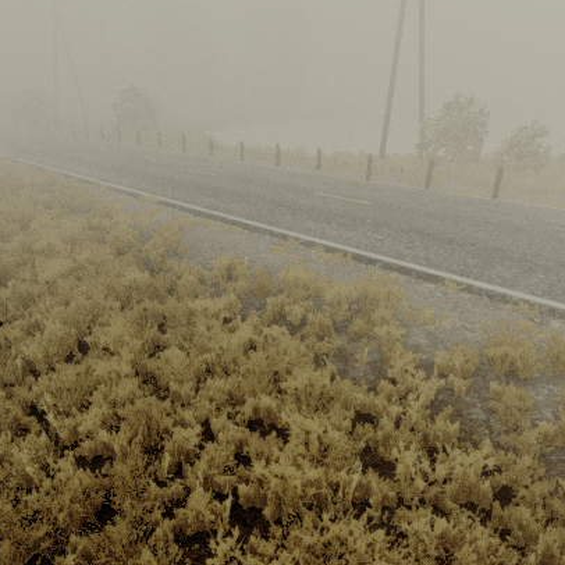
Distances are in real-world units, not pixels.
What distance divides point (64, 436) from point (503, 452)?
4.76 metres

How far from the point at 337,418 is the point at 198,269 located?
507 cm

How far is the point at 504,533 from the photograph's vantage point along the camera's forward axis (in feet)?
13.4

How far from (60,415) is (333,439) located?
10.5 ft

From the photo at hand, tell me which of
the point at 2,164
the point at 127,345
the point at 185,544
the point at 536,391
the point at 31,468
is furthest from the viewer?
the point at 2,164

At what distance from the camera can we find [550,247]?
33.7 ft

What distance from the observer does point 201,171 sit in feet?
63.4

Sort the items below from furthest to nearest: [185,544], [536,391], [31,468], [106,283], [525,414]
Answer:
1. [106,283]
2. [536,391]
3. [525,414]
4. [31,468]
5. [185,544]

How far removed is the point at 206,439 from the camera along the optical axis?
5119 mm

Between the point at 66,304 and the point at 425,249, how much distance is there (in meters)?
7.61

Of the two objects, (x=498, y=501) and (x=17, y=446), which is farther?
(x=17, y=446)

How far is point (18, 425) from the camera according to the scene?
5168 millimetres

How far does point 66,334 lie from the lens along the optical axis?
6590mm

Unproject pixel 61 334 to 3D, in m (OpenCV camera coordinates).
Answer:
(-3.34, 0.79, 6.48)

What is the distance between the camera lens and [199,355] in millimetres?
6134

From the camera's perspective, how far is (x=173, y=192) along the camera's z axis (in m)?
15.9

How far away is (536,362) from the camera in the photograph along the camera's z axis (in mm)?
5981

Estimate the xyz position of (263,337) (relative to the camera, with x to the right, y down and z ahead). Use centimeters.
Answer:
(-32, 92, 723)

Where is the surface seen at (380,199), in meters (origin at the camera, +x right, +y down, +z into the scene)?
(3.04, -2.55, 14.51)

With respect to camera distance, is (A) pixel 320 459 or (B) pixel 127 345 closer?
(A) pixel 320 459

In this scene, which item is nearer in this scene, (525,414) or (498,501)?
(498,501)
